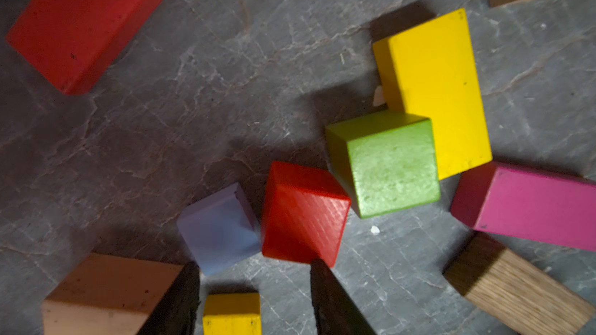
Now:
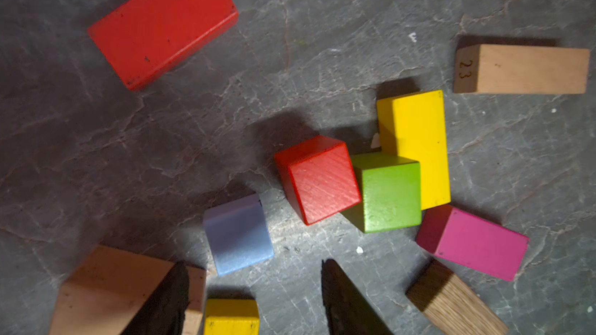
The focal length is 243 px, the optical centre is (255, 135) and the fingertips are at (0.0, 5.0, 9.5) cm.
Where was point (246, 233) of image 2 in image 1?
[226, 229]
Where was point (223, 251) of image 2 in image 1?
[205, 250]
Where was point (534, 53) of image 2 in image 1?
out of view
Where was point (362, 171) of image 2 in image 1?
[347, 143]
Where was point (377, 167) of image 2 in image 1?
[367, 135]
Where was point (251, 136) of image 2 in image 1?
[219, 119]
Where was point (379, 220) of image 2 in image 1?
[379, 201]
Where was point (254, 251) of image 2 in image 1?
[239, 247]
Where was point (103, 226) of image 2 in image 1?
[90, 235]
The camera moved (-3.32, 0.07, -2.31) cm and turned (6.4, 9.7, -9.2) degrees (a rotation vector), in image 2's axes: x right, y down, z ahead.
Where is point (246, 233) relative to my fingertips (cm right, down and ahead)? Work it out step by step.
In image 1: (226, 229)
Lens distortion: small
With the camera's turn undone = (226, 229) rotated by (-6.4, -9.7, 9.2) degrees = (162, 257)
Shift in x = 162 - 246 = -84 px
Pixels from centre = 162 - 255 = -93 px
Depth = (focal length * move right - pixels from centre * move ahead) / shift = (243 * (-3.32) - (-93) * (-2.31)) / (-84) = (-806.76 - 214.83) / (-84) = -1021.59 / (-84) = 12.2 cm
Right of the camera ≈ -0.4 cm
Down from the camera ≈ 4.6 cm
Offset = (right, down, depth) - fingertips = (-0.4, 4.6, 12.2) - (0.0, 5.0, 9.5) = (-0.4, -0.4, 2.7) cm
Between the fingers? no
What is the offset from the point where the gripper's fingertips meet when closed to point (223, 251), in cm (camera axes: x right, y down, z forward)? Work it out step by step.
In image 1: (205, 250)
Lens distortion: small
With the camera's turn undone = (205, 250) rotated by (-6.4, -9.7, 9.2) degrees = (133, 279)
Shift in x = 133 - 223 = -90 px
Pixels from centre = 133 - 255 = -122 px
Depth = (focal length * move right - pixels from centre * move ahead) / shift = (243 * (-3.32) - (-122) * (-2.31)) / (-90) = (-806.76 - 281.82) / (-90) = -1088.58 / (-90) = 12.1 cm
Right of the camera ≈ -1.6 cm
Down from the camera ≈ 5.4 cm
Offset = (right, down, depth) - fingertips = (-1.6, 5.4, 12.1) - (0.0, 5.0, 9.5) = (-1.6, 0.4, 2.6) cm
Between the fingers? no
